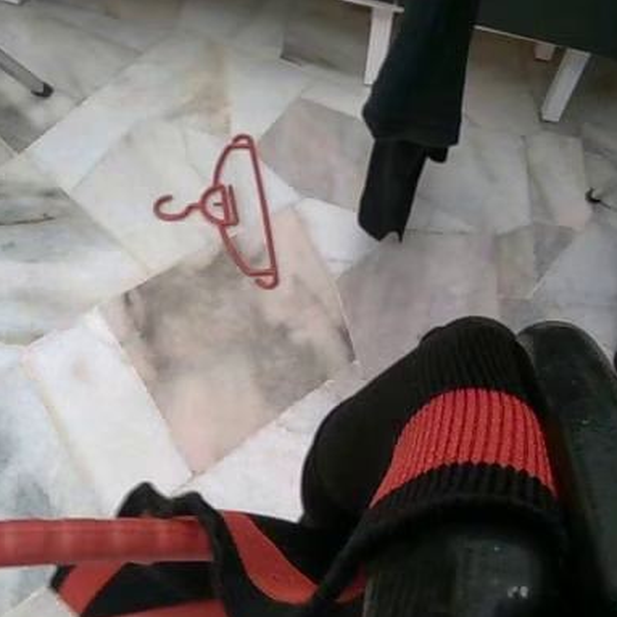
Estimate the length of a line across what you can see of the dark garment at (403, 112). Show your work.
Physical size ≈ 10.0 cm
Edge pixels: (365, 106), (459, 121)
Size in pixels = √((459 − 365)² + (121 − 106)²) = 95 px
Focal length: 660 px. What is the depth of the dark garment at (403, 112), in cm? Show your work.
Depth = focal length × physical size ÷ size in pixels = 660 × 10.0 ÷ 95 = 69.5 cm
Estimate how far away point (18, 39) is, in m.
1.19
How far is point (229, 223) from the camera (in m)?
1.05
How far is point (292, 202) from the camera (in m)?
1.10
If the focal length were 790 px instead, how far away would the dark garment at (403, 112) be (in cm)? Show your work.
Depth = focal length × physical size ÷ size in pixels = 790 × 10.0 ÷ 95 = 83.2 cm
